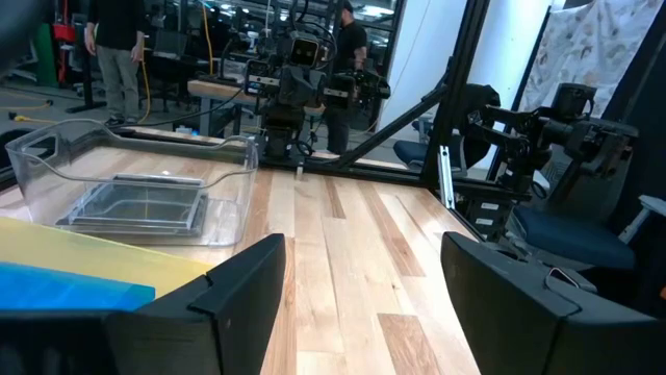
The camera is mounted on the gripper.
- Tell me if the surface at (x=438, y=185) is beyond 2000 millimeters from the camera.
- No
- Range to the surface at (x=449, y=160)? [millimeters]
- About 758 millimeters
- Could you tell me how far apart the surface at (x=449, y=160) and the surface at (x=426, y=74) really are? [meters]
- About 3.258 meters
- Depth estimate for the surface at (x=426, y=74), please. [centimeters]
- About 369.0 centimeters
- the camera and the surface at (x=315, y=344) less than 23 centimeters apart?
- No
